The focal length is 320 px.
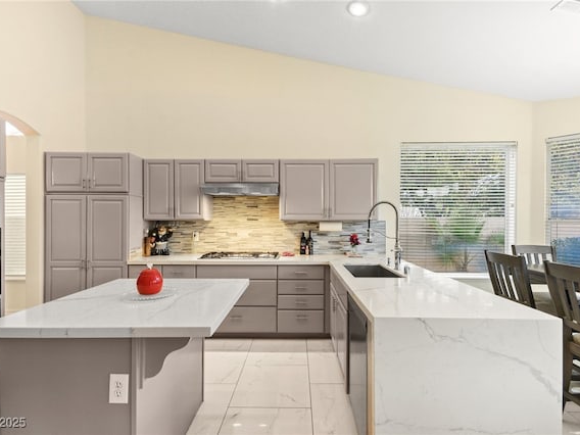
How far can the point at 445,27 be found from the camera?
2.94 m

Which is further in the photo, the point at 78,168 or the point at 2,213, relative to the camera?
the point at 78,168

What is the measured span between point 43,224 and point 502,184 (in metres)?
5.50

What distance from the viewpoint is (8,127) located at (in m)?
4.15

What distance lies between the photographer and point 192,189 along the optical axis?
12.6 ft

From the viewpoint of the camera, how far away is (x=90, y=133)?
4.14 meters

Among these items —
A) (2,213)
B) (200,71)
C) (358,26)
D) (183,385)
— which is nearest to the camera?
(183,385)

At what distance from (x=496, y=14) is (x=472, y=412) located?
3055 mm

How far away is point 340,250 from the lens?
4.10 meters

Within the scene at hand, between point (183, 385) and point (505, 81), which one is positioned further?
point (505, 81)

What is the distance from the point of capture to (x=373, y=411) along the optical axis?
4.61 ft

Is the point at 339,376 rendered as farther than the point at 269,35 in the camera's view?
No

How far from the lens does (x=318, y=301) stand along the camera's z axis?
3.56 metres

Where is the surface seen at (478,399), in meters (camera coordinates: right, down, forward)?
(0.81, 0.78, 1.35)

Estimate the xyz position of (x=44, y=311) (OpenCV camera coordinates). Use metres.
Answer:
(-1.15, 0.44, 1.51)

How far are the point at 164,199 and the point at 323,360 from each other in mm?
2551

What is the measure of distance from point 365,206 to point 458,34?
1.94 m

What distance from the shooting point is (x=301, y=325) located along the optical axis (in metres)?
3.55

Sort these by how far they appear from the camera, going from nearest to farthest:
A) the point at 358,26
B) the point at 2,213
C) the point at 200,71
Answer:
the point at 2,213
the point at 358,26
the point at 200,71

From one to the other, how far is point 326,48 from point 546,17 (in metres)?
2.04

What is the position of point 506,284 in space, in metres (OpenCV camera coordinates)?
(1.76, 0.54, 2.55)

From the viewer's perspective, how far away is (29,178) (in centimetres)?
354

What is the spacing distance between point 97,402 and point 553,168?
16.2ft
